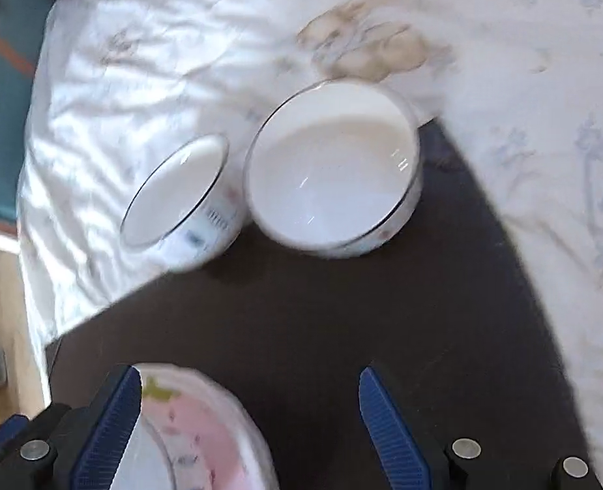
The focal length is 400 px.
Looking through the camera, the surface at column 68, row 4 is about 80.9 centimetres away.
From the lens, the plate at column 227, row 485 is about 23.6 centimetres away.
The scene depth at the surface at column 399, row 297 is 25.1 centimetres.
The estimated distance from the surface at column 488, row 417 to the plate at column 227, row 485 is 17.6 centimetres.
The surface at column 356, row 221 appears at a camera distance of 24.9 centimetres.
The estimated distance from the surface at column 61, row 464 to the surface at column 68, row 4 is 117.1 centimetres.
The picture puts the surface at column 61, row 464 at a depth of 6.2 centimetres.
The distance between the camera and the surface at column 488, row 417 comes out to 20.2 centimetres.
